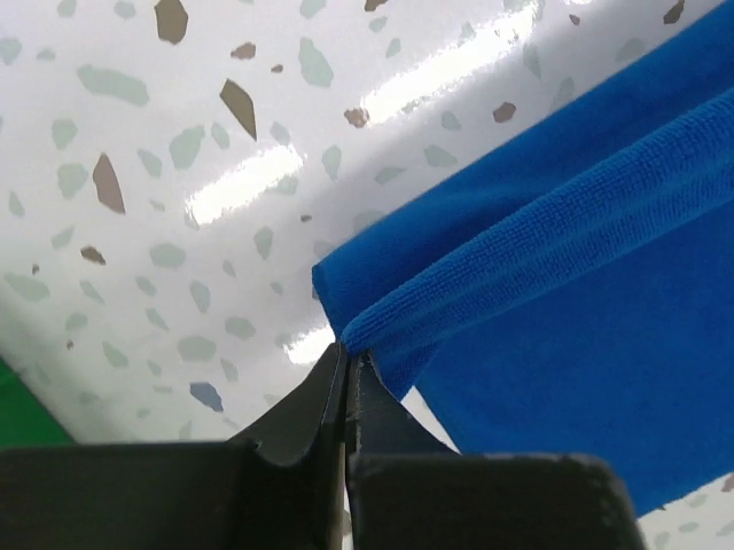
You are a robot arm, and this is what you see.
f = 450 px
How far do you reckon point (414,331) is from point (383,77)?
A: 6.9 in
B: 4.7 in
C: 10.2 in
B
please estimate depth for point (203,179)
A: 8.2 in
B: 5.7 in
A
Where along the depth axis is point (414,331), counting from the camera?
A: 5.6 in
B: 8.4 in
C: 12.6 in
A
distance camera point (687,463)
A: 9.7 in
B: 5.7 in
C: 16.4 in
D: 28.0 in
A
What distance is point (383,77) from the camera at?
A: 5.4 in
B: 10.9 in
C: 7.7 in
C
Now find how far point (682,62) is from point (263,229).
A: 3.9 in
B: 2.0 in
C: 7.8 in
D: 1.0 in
C
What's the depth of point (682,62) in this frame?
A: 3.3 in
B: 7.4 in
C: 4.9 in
B
